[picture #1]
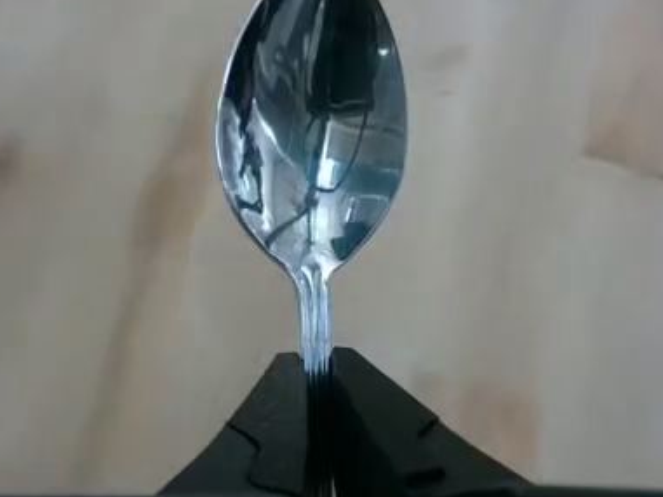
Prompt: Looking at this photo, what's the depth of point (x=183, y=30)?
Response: Somewhere near 22.9 centimeters.

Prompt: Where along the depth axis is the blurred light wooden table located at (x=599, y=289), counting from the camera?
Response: Roughly 20.7 centimeters.

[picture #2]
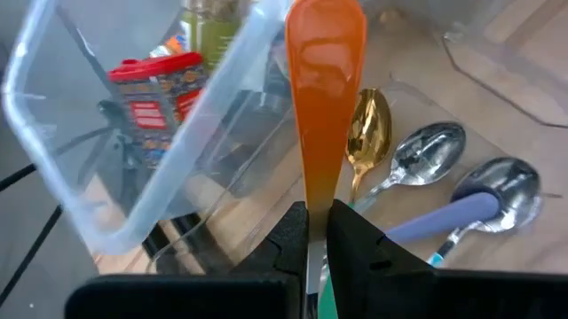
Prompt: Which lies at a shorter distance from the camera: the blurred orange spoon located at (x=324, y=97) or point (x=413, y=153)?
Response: The closer one is the blurred orange spoon located at (x=324, y=97).

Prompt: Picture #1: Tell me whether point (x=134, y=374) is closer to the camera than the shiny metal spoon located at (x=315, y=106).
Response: nope

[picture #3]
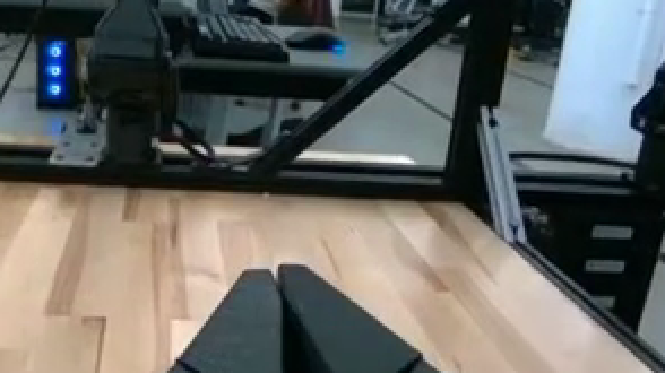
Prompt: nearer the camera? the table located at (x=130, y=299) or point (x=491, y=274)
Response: That's the table located at (x=130, y=299).

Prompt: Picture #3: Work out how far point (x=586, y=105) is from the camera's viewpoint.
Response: Point (x=586, y=105) sits about 396.4 centimeters away.

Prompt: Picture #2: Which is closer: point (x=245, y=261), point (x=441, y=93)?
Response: Point (x=245, y=261) is nearer.

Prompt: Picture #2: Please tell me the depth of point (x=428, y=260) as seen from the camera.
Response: Close to 22.0 centimeters.

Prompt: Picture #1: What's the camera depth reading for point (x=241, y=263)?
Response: I'd estimate 20.0 centimeters.

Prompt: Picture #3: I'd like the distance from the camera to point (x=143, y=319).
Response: Its depth is about 49.1 centimeters.

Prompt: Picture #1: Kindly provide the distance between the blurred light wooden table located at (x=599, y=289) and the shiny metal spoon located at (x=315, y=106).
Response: They're about 14.3 centimeters apart.

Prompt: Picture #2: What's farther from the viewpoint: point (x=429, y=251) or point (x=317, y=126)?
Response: Point (x=429, y=251) is the more distant one.

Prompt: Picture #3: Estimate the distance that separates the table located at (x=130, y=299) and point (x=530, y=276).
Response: That's roughly 34.1 centimeters.

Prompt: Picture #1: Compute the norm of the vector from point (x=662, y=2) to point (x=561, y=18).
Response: Estimated: 4.0 centimeters.

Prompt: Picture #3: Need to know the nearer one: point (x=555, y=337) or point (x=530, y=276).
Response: Pretty sure it's point (x=555, y=337).

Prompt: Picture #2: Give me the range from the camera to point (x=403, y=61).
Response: 23.7 centimeters or so.

